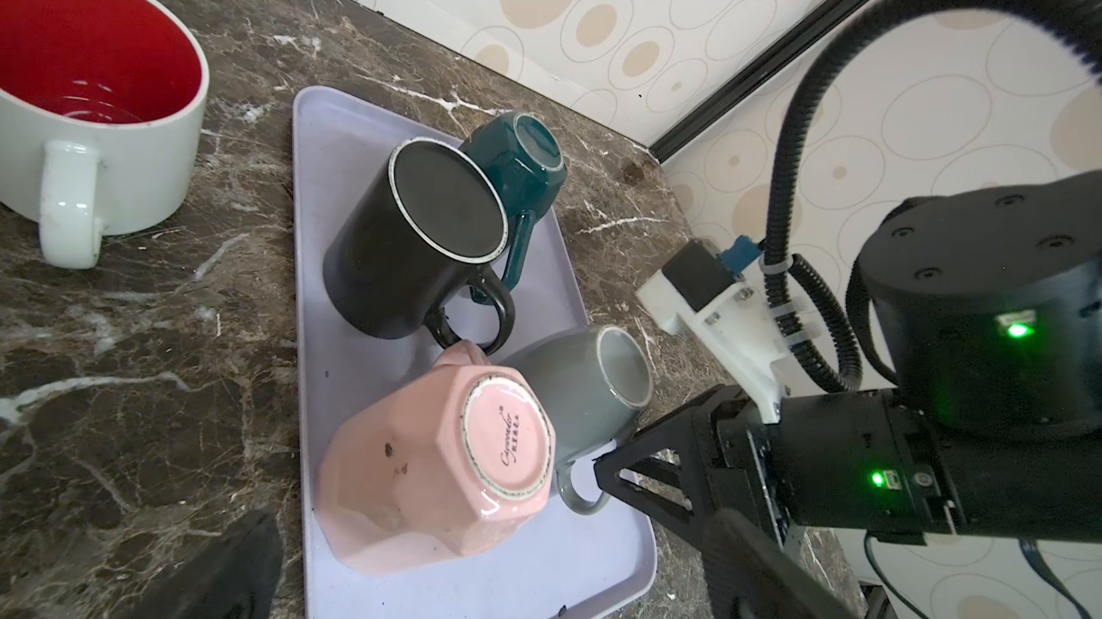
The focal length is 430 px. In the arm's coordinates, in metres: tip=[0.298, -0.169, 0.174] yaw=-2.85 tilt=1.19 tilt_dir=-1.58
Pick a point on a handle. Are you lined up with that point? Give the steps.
Handle: pixel (72, 228)
Where the gripper would land if lowered vertically: (277, 589)
Offset right in the image ~ -0.119 m
Offset up in the image ~ 0.105 m
Image right, in the arm's axes = (cos(yaw), sin(yaw)) = (cos(-2.85), sin(-2.85)) = (-0.958, -0.287)
Image up, in the arm's axes = (-sin(yaw), cos(yaw)) = (0.287, -0.958)
Move = offset right * image right + offset up * image up = -0.119 * (-0.958, -0.287) + 0.105 * (0.287, -0.958) = (0.144, -0.066) m
Goal = tip + move = (0.298, -0.169) + (0.144, -0.066) = (0.442, -0.235) m
Distance to move = sqrt(0.144**2 + (-0.066)**2) = 0.158 m
Lined up (within 0.02 m)? 0.158 >= 0.02, so no
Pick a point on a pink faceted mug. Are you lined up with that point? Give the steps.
Pink faceted mug: pixel (437, 464)
Where the gripper would land if lowered vertically: (277, 589)
Offset right in the image ~ 0.020 m
Offset up in the image ~ 0.033 m
Image right, in the arm's axes = (cos(yaw), sin(yaw)) = (cos(-2.85), sin(-2.85)) = (-0.958, -0.287)
Image up, in the arm's axes = (-sin(yaw), cos(yaw)) = (0.287, -0.958)
Move = offset right * image right + offset up * image up = 0.020 * (-0.958, -0.287) + 0.033 * (0.287, -0.958) = (-0.010, -0.037) m
Goal = tip + move = (0.298, -0.169) + (-0.010, -0.037) = (0.288, -0.206) m
Distance to move = sqrt((-0.010)**2 + (-0.037)**2) = 0.038 m
Lined up (within 0.02 m)? 0.038 >= 0.02, so no
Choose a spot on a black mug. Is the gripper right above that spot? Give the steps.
Black mug: pixel (420, 241)
Where the gripper would land if lowered vertically: (277, 589)
Offset right in the image ~ 0.007 m
Offset up in the image ~ 0.134 m
Image right, in the arm's axes = (cos(yaw), sin(yaw)) = (cos(-2.85), sin(-2.85)) = (-0.958, -0.287)
Image up, in the arm's axes = (-sin(yaw), cos(yaw)) = (0.287, -0.958)
Move = offset right * image right + offset up * image up = 0.007 * (-0.958, -0.287) + 0.134 * (0.287, -0.958) = (0.032, -0.130) m
Goal = tip + move = (0.298, -0.169) + (0.032, -0.130) = (0.330, -0.299) m
Distance to move = sqrt(0.032**2 + (-0.130)**2) = 0.134 m
Lined up (within 0.02 m)? 0.134 >= 0.02, so no
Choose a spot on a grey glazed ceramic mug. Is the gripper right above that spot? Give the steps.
Grey glazed ceramic mug: pixel (583, 370)
Where the gripper would land if lowered vertically: (277, 589)
Offset right in the image ~ 0.120 m
Offset up in the image ~ 0.101 m
Image right, in the arm's axes = (cos(yaw), sin(yaw)) = (cos(-2.85), sin(-2.85)) = (-0.958, -0.287)
Image up, in the arm's axes = (-sin(yaw), cos(yaw)) = (0.287, -0.958)
Move = offset right * image right + offset up * image up = 0.120 * (-0.958, -0.287) + 0.101 * (0.287, -0.958) = (-0.086, -0.131) m
Goal = tip + move = (0.298, -0.169) + (-0.086, -0.131) = (0.212, -0.300) m
Distance to move = sqrt((-0.086)**2 + (-0.131)**2) = 0.157 m
Lined up (within 0.02 m)? 0.157 >= 0.02, so no
